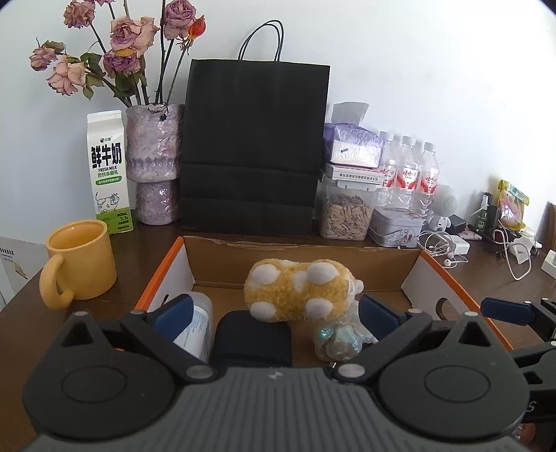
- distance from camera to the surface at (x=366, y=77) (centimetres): 48.2
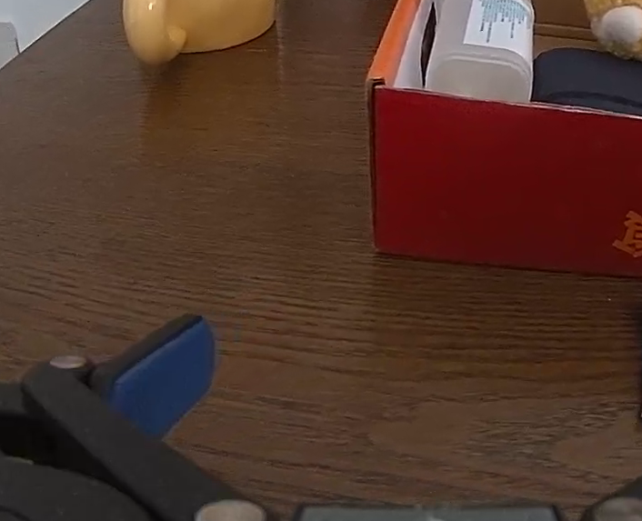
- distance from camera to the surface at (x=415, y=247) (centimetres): 24.6
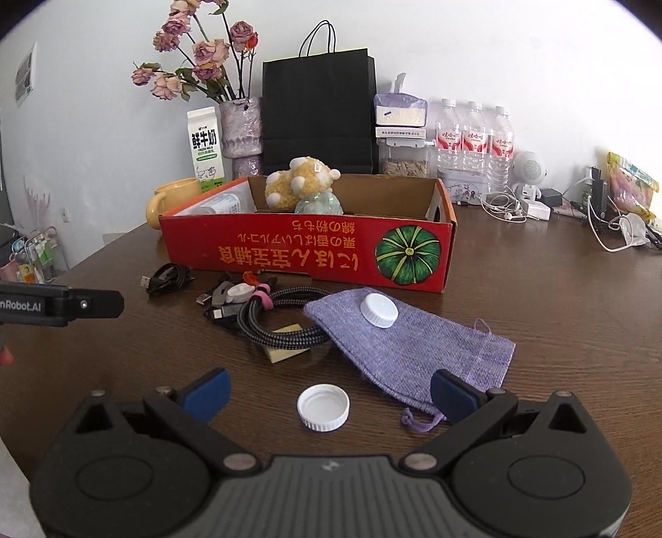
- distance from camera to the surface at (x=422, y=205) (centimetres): 45.1
